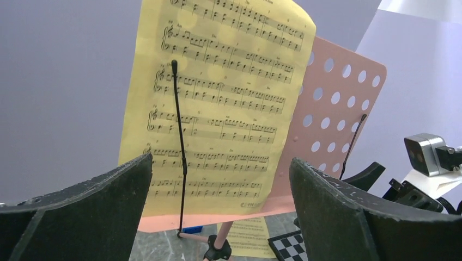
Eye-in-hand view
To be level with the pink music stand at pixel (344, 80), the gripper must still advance 20.9 centimetres.
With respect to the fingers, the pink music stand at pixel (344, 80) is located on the right.
